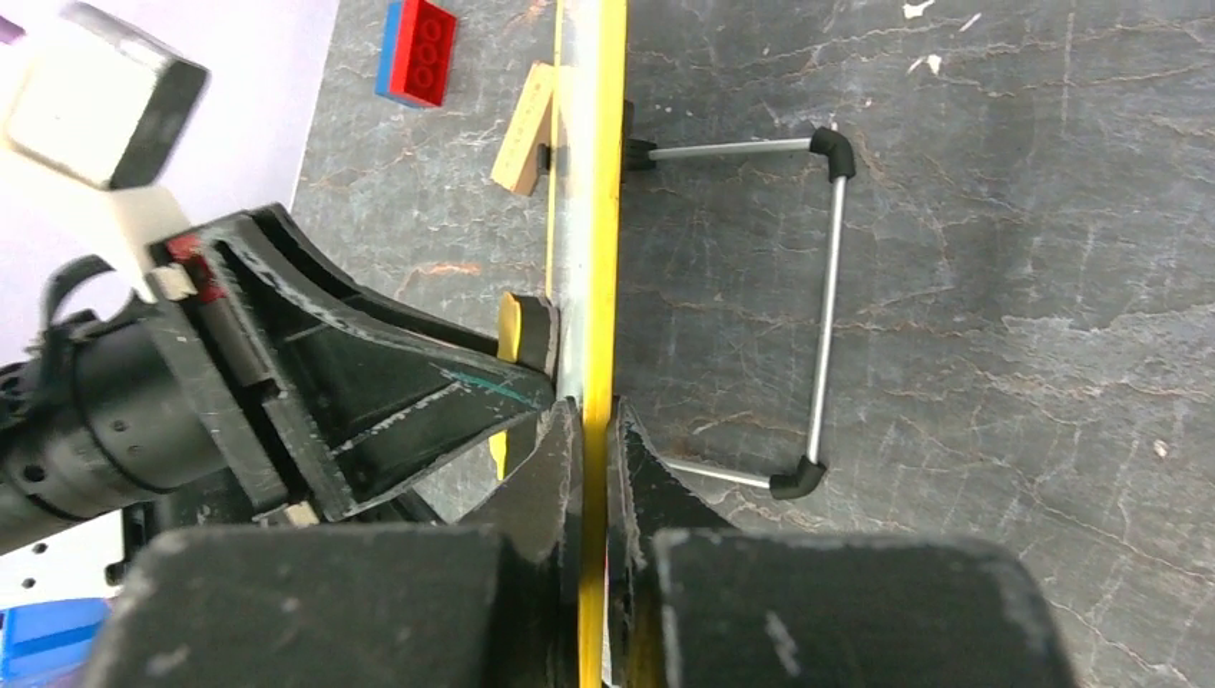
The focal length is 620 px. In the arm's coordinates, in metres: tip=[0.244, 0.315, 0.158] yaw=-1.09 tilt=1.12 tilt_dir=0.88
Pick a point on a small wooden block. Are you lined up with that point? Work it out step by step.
Small wooden block: at (529, 132)
Going straight down, the gripper lands at: (815, 411)
Offset right in the image: about -0.157 m
Offset up in the image: about 0.162 m
Image right, in the arm's axes = (cos(yaw), sin(yaw)) = (cos(-1.09), sin(-1.09)) = (0.462, -0.887)
Image up, in the arm's axes = (-sin(yaw), cos(yaw)) = (0.887, 0.462)
Move = offset right * image right + offset up * image up = -0.157 * (0.462, -0.887) + 0.162 * (0.887, 0.462) = (0.071, 0.214) m
Goal = tip + move = (0.244, 0.315) + (0.071, 0.214) = (0.315, 0.529) m
Length of the move = sqrt(0.071^2 + 0.214^2) = 0.225 m
Lined up (within 0.02 m)? 0.225 >= 0.02, so no
